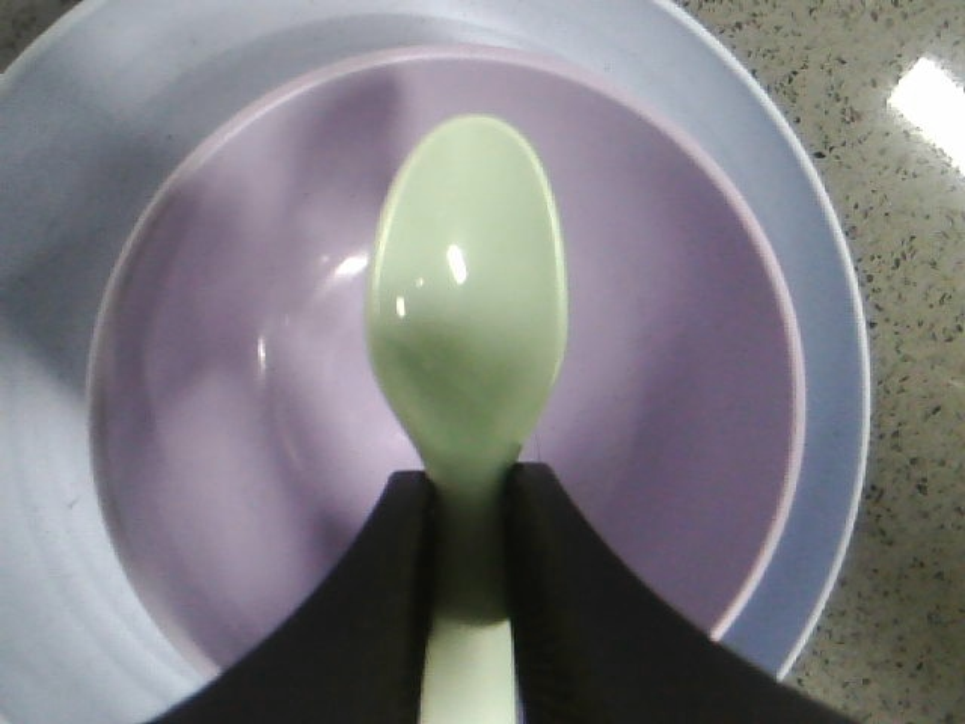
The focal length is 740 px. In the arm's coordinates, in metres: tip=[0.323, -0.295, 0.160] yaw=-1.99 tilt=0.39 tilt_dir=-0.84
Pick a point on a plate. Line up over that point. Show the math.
Plate: pixel (106, 106)
Going straight down, the gripper lands at: (468, 518)
Error right in the picture ≈ -0.071 m
Error up in the picture ≈ 0.079 m
Picture right, in the arm's axes = (cos(yaw), sin(yaw)) = (cos(-1.99), sin(-1.99)) = (-0.407, -0.913)
Picture up, in the arm's axes = (-sin(yaw), cos(yaw)) = (0.913, -0.407)
Move = error right × picture right + error up × picture up = -0.071 × (-0.407, -0.913) + 0.079 × (0.913, -0.407) = (0.101, 0.033) m
New position = tip + move = (0.323, -0.295) + (0.101, 0.033) = (0.424, -0.262) m
Distance to move = √(0.101² + 0.033²) = 0.106 m
Lined up already (within 0.02 m)? 0.106 ≥ 0.02, so no
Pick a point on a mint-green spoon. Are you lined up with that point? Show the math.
Mint-green spoon: pixel (468, 293)
Going straight down, the gripper lands at: (468, 518)
Error right in the picture ≈ 0.000 m
Error up in the picture ≈ 0.037 m
Picture right, in the arm's axes = (cos(yaw), sin(yaw)) = (cos(-1.99), sin(-1.99)) = (-0.407, -0.913)
Picture up, in the arm's axes = (-sin(yaw), cos(yaw)) = (0.913, -0.407)
Move = error right × picture right + error up × picture up = 0.000 × (-0.407, -0.913) + 0.037 × (0.913, -0.407) = (0.034, -0.015) m
New position = tip + move = (0.323, -0.295) + (0.034, -0.015) = (0.357, -0.310) m
Distance to move = √(0.034² + (-0.015)²) = 0.037 m
Lined up (within 0.02 m)? 0.037 ≥ 0.02, so no
